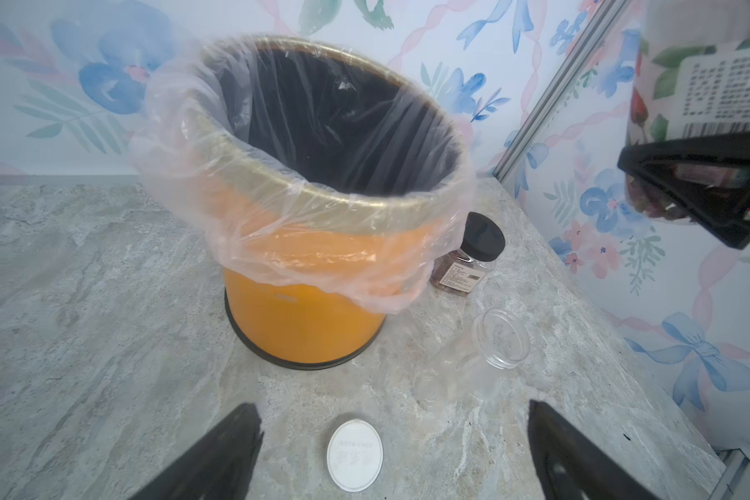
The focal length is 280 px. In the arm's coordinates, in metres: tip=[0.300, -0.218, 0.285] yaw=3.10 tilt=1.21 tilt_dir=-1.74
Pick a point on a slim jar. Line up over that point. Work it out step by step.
Slim jar: at (497, 342)
Going straight down, the gripper lands at: (313, 482)
Offset right in the image: about 0.136 m
Offset up in the image: about 0.090 m
Image right, in the arm's axes = (cos(yaw), sin(yaw)) = (cos(3.10), sin(3.10)) = (-0.999, 0.042)
Image up, in the arm's axes = (-sin(yaw), cos(yaw)) = (-0.042, -0.999)
Move = offset right * image right + offset up * image up = 0.136 * (-0.999, 0.042) + 0.090 * (-0.042, -0.999) = (-0.140, -0.084) m
New position = tip + move = (0.300, -0.218) + (-0.140, -0.084) = (0.160, -0.302) m
Length of the move = sqrt((-0.140)^2 + (-0.084)^2) = 0.163 m
Lined up to begin with (within 0.02 m)? 0.163 >= 0.02, so no
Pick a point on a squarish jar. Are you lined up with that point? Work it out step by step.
Squarish jar: at (471, 256)
Going straight down, the gripper lands at: (313, 482)
Offset right in the image: about 0.181 m
Offset up in the image: about 0.254 m
Image right, in the arm's axes = (cos(yaw), sin(yaw)) = (cos(3.10), sin(3.10)) = (-0.999, 0.042)
Image up, in the arm's axes = (-sin(yaw), cos(yaw)) = (-0.042, -0.999)
Move = offset right * image right + offset up * image up = 0.181 * (-0.999, 0.042) + 0.254 * (-0.042, -0.999) = (-0.191, -0.246) m
New position = tip + move = (0.300, -0.218) + (-0.191, -0.246) = (0.109, -0.464) m
Length of the move = sqrt((-0.191)^2 + (-0.246)^2) = 0.311 m
Lined up (within 0.02 m)? 0.311 >= 0.02, so no
